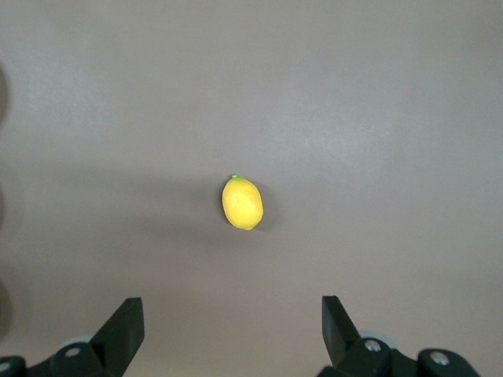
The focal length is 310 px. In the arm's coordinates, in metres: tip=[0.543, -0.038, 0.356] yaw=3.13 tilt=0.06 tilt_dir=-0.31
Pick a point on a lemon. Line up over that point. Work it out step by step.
Lemon: pixel (241, 200)
Where the gripper would land: (255, 208)
Offset right in the picture ~ -0.021 m
Offset up in the picture ~ 0.013 m
Picture right, in the arm's axes = (cos(yaw), sin(yaw)) = (cos(3.13), sin(3.13)) = (-1.000, 0.012)
Picture up, in the arm's axes = (-sin(yaw), cos(yaw)) = (-0.012, -1.000)
Move = offset right * picture right + offset up * picture up = -0.021 * (-1.000, 0.012) + 0.013 * (-0.012, -1.000) = (0.021, -0.013) m
Goal = tip + move = (0.543, -0.038) + (0.021, -0.013) = (0.564, -0.051) m
Distance to move = sqrt(0.021**2 + (-0.013)**2) = 0.025 m
Lined up to begin with (within 0.02 m)? 0.025 >= 0.02, so no
